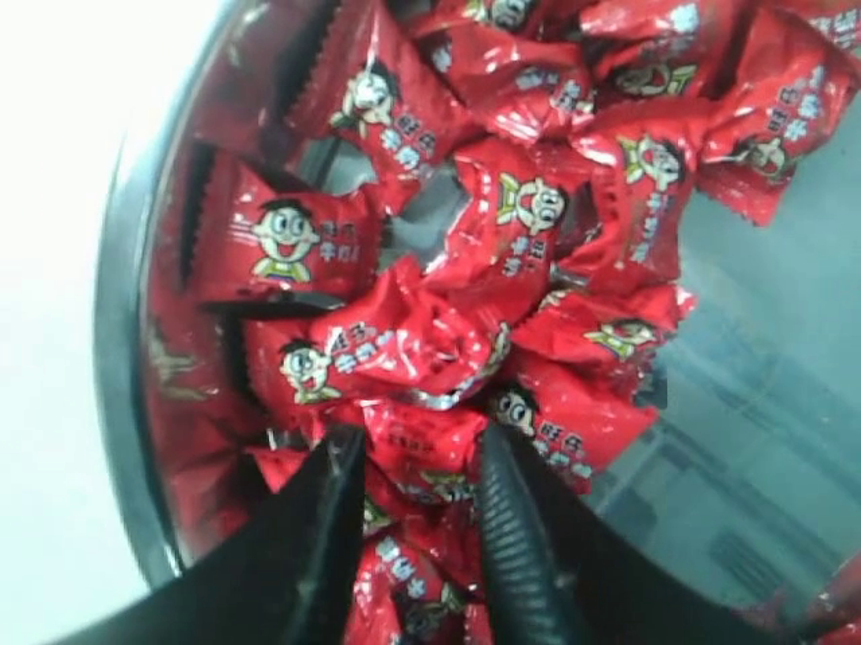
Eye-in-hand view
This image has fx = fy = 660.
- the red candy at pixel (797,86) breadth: 2.0 centimetres
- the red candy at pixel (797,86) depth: 12.4 centimetres
